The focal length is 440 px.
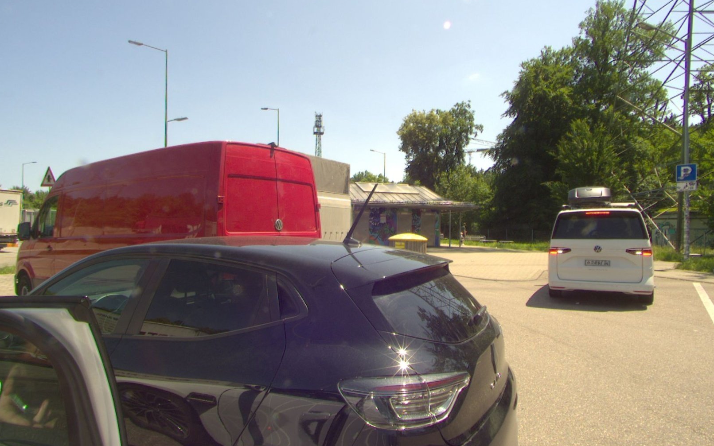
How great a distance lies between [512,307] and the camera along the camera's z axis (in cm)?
839

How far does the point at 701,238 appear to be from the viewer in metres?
30.5

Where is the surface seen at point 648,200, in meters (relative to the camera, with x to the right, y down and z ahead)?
(29.19, -2.10, 43.29)

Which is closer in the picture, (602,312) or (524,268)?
(602,312)

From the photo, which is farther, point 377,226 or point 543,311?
point 377,226

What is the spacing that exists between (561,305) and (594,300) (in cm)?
117

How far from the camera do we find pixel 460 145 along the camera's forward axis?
220ft

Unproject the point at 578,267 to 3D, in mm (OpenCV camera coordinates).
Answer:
(4427, 851, 8593)

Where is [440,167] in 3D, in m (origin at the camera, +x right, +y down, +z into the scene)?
(13.50, -8.34, 68.35)

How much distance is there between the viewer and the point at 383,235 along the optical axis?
1165 inches

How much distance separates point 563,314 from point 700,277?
8736 millimetres

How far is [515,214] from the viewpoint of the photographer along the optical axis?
5336 cm

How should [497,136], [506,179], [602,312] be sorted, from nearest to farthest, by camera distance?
[602,312], [506,179], [497,136]

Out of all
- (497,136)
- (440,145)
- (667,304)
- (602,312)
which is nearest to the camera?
(602,312)

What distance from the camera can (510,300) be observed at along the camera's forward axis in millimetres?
9111

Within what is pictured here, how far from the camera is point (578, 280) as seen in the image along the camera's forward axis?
28.1 ft

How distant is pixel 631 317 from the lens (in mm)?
7378

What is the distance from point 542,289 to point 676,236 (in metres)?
33.3

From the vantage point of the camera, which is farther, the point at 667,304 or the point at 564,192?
the point at 564,192

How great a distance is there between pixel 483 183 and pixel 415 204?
4803 centimetres

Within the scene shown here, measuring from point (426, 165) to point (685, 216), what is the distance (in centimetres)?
3503

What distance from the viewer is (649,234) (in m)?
8.13

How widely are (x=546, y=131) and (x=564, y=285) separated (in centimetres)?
4664
